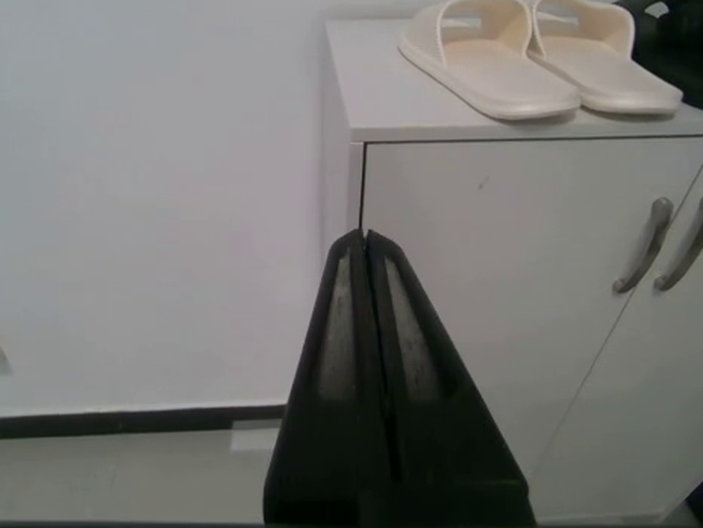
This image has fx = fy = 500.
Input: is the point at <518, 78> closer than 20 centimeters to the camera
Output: No.
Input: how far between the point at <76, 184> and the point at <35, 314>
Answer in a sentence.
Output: The vector from the point at <76, 184> to the point at <35, 314> has a length of 21.4 centimeters.
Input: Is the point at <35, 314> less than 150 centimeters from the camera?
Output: Yes.
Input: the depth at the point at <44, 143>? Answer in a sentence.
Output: The range from the camera to the point at <44, 143> is 48.4 centimeters.
